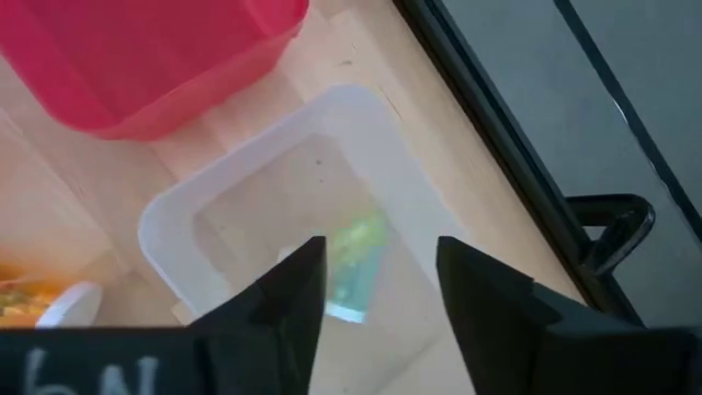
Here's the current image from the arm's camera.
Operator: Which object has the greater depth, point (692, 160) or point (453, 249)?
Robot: Point (692, 160) sits farther back.
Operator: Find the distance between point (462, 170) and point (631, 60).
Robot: Roughly 62.9 inches in a straight line.
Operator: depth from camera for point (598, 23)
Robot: It's 52.6 inches away.
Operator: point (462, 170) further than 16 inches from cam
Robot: no
